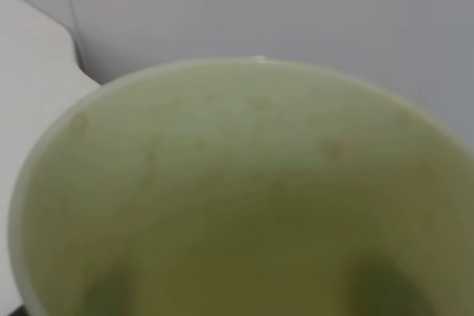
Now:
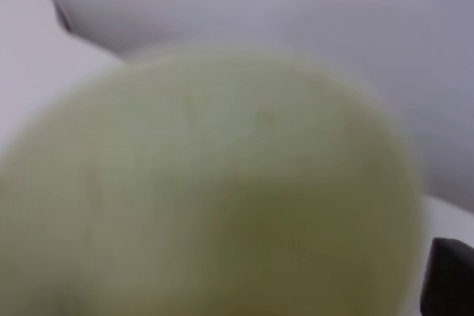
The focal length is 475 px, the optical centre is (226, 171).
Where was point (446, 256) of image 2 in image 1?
on the gripper
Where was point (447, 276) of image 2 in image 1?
on the gripper
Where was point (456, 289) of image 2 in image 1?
on the gripper
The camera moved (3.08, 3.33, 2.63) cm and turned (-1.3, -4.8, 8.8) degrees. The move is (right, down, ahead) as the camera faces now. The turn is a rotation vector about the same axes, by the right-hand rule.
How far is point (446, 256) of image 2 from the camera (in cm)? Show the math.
Same point in image 1: it moves with the camera, so can't triangulate
Estimated depth ~ 11.4 cm
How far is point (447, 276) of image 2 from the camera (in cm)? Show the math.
Same point in image 1: it moves with the camera, so can't triangulate
Estimated depth ~ 11.3 cm
